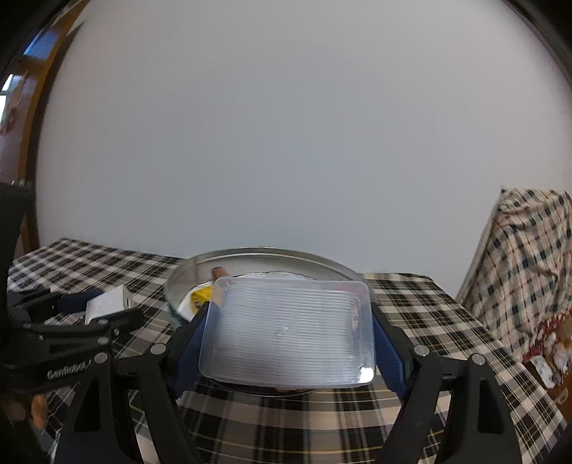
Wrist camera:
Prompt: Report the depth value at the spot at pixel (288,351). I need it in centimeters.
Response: Maybe 8.8 centimeters.

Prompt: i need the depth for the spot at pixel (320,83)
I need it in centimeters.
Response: Its depth is about 36.0 centimeters.

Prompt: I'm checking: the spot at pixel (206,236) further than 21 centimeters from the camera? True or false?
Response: true

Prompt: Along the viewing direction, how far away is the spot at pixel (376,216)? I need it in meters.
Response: Maybe 0.448 meters.

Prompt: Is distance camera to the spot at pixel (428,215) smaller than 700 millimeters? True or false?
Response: true

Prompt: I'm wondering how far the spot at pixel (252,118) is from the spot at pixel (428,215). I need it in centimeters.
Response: Estimated: 45.4 centimeters.

